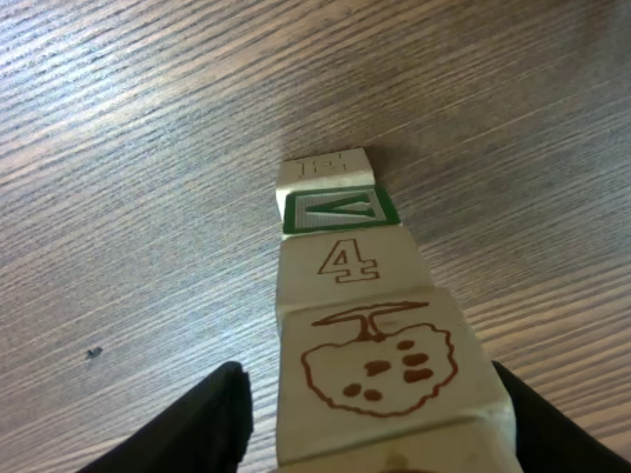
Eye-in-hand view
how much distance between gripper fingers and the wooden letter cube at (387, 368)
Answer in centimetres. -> About 2.5 cm
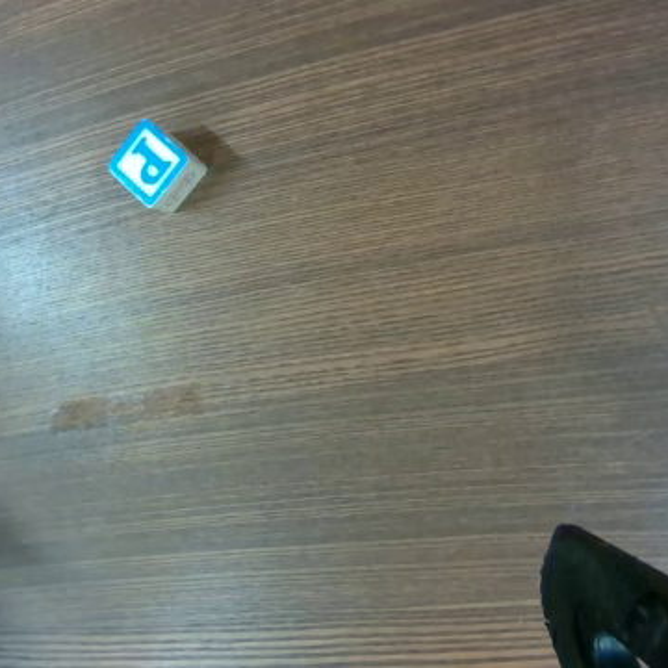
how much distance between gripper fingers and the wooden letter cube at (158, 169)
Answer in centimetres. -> About 21.3 cm
